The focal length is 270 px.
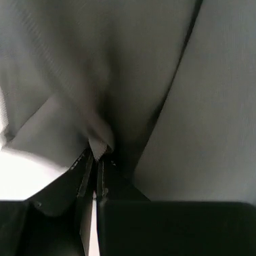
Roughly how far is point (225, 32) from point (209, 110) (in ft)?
0.107

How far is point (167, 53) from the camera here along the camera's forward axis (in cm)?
11.1

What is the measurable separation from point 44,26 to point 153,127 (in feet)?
0.225

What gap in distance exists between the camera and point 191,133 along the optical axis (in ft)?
0.413

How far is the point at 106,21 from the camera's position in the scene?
10.8 cm

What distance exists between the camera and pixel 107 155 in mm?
138

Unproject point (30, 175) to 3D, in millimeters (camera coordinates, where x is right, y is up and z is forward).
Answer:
(-74, -36, 195)

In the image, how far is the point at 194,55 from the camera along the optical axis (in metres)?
0.108

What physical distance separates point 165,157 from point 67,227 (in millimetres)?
85

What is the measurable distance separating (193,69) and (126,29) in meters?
0.032

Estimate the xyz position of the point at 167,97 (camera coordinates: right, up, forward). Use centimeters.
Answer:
(1.8, 1.4, 12.2)

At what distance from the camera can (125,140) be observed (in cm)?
14.2

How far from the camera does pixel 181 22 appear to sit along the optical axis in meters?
0.103

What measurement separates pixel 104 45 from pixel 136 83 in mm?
22

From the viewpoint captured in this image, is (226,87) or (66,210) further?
(226,87)

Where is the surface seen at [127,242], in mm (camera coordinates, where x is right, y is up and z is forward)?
(0, -14, 33)

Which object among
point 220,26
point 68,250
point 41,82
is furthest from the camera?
point 41,82

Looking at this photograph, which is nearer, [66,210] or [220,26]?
[66,210]

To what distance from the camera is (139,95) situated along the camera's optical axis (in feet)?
0.410

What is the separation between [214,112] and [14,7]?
0.325 feet

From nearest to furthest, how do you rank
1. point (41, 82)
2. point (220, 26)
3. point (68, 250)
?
point (68, 250) < point (220, 26) < point (41, 82)

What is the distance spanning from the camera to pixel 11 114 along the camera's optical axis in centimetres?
16.4

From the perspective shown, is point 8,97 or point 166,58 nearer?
point 166,58
